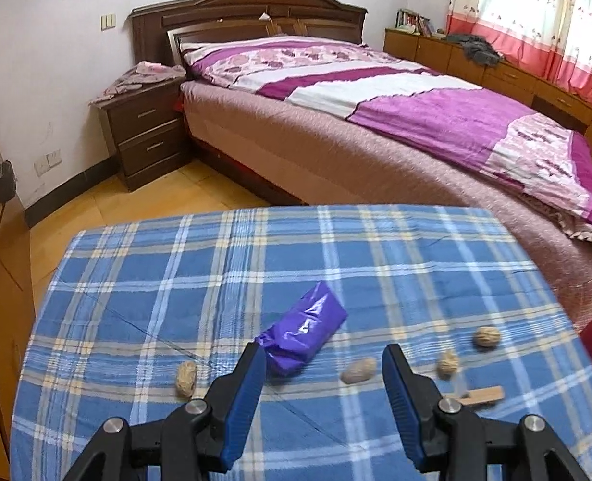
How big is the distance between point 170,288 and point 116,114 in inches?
53.40

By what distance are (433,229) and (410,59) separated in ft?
10.358

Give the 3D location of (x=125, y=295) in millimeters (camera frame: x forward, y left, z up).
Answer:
(238, 160, -46)

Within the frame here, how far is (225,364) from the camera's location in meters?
0.194

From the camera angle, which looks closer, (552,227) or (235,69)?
(552,227)

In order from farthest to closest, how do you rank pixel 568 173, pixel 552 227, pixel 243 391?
1. pixel 568 173
2. pixel 552 227
3. pixel 243 391

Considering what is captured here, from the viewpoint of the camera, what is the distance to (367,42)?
8.324ft

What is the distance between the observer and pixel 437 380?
181mm

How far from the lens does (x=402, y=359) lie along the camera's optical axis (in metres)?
0.097

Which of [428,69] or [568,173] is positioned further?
[428,69]

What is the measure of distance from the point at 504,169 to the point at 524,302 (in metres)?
0.496

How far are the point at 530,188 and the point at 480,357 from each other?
568 mm

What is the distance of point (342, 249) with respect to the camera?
284 millimetres

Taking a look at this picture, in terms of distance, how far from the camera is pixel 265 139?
1.033 metres

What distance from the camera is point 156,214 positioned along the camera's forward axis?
1257mm

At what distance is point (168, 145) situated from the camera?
1.437 metres

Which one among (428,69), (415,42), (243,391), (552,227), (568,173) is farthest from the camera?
(415,42)

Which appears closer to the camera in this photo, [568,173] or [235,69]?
[568,173]

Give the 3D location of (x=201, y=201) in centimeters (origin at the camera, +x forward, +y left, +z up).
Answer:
(132.1, 44.0, 18.9)

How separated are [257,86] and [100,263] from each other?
1.091 metres

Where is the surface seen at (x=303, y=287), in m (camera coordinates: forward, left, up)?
(0.249, -0.006, -0.040)

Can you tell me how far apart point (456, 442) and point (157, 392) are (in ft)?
0.640

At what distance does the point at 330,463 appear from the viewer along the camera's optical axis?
142mm
